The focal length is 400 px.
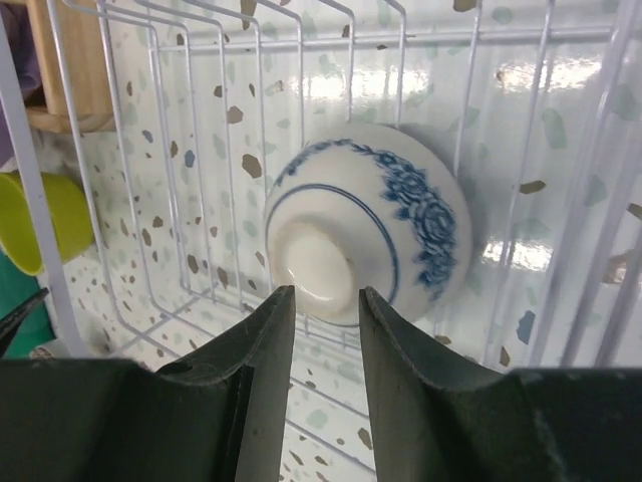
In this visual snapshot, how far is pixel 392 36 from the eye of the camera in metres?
0.20

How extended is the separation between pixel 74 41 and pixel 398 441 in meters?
0.39

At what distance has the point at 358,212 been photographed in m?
0.17

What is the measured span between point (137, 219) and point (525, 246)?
0.36m

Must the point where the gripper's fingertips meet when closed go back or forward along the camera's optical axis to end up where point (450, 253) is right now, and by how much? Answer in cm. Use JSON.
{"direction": "forward", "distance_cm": 3.5}

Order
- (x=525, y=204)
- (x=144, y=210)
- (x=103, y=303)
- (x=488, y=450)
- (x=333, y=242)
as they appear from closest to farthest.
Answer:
1. (x=488, y=450)
2. (x=333, y=242)
3. (x=525, y=204)
4. (x=144, y=210)
5. (x=103, y=303)

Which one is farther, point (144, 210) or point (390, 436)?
point (144, 210)

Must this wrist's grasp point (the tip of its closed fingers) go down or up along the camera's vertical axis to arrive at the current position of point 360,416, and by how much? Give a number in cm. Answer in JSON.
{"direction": "down", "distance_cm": 11.3}

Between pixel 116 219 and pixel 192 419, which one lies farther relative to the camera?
pixel 116 219

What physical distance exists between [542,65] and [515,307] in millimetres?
120

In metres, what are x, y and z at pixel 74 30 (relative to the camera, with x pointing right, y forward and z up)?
(-0.205, 0.315, 0.175)

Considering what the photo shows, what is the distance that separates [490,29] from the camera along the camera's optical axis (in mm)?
180

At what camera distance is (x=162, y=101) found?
1.062 ft

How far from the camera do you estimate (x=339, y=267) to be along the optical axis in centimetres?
16.9

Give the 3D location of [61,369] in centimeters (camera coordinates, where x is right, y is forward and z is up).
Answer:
(-2.3, 3.4, -1.1)

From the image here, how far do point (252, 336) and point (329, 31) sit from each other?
196mm

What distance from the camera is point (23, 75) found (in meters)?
0.38

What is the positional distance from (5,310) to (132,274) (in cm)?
32.9

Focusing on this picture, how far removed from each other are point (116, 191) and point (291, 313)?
0.35 metres

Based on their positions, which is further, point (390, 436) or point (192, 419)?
point (390, 436)

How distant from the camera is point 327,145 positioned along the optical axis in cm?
19.3

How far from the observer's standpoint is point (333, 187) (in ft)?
0.57

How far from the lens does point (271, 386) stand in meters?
0.09

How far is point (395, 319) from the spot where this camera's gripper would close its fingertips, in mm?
46

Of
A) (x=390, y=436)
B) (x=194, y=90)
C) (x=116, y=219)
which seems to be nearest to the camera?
(x=390, y=436)

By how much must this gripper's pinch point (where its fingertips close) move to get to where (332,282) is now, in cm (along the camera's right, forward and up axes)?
(0.3, 2.5, 0.2)

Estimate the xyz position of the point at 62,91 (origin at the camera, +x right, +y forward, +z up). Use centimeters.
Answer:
(-21.7, 31.8, 12.7)
